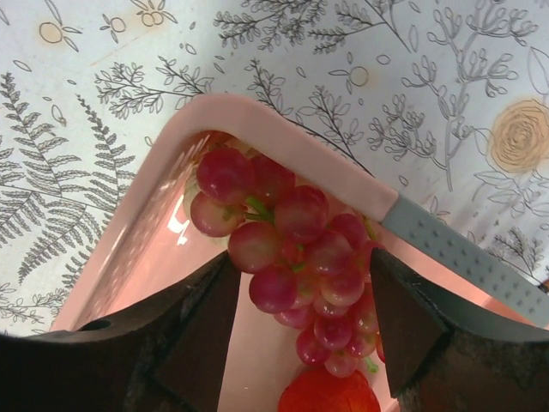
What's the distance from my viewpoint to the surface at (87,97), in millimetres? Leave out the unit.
172
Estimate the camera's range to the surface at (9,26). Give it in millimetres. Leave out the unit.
162
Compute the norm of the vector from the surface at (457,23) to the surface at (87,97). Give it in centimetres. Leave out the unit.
17.3
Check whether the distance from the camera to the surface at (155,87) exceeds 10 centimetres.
yes
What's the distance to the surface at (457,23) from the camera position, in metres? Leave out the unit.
0.168
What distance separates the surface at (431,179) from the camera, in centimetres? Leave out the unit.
19.3
